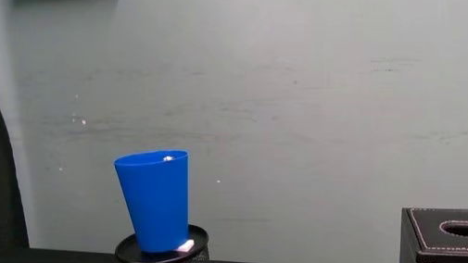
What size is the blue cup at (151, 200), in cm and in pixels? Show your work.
Actual size ~ 9.3 cm
Endpoints: (151, 152), (151, 252)
Size in the image = 252 - 152 = 100 px
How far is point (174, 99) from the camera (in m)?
0.788
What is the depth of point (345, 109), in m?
0.724
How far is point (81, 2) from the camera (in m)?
0.779
